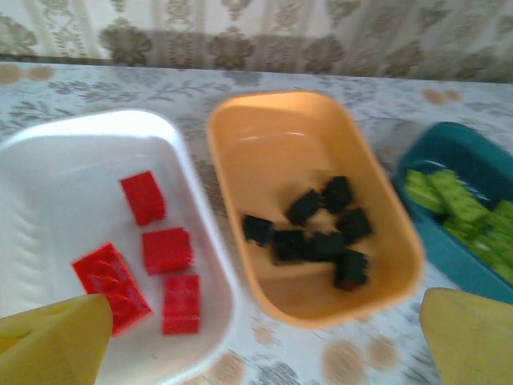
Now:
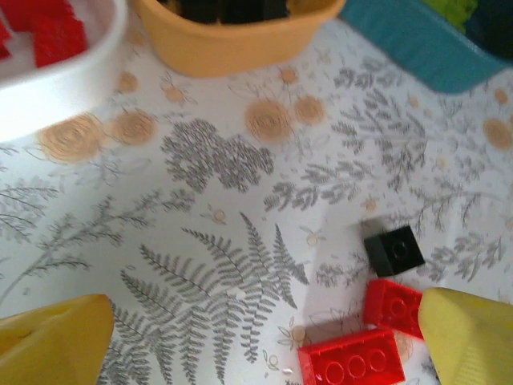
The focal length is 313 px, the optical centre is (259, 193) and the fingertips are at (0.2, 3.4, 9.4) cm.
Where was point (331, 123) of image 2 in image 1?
[402, 370]
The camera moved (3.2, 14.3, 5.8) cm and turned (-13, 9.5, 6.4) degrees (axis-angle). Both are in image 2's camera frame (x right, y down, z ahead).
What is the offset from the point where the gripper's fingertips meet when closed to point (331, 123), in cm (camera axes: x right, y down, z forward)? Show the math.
Same point in image 1: (402, 370)
Lens distortion: small
With the camera's turn undone = (402, 370) rotated by (13, -9.5, -6.4) degrees = (346, 267)
Parallax in y = 267 - 123 = 144 px
Pixels from centre = 267 - 193 = 74 px
Depth = (focal length * move down - pixels from centre * move ahead) / parallax = (313 * 14.3 - 74 * 5.8) / 144 = (4475.9 - 429.2) / 144 = 4046.7 / 144 = 28.1 cm
Right of the camera = (x - centre x) * depth / focal length = (331 - 259) * 28.1 / 313 = 6.5 cm
Down from the camera = (y - centre y) * depth / focal length = (123 - 193) * 28.1 / 313 = -6.3 cm
Offset = (right, down, depth) - fingertips = (6.5, -6.3, 28.1) - (0.2, 3.4, 9.4) = (6.3, -9.7, 18.7) cm
Is that point where the fingertips would close? no
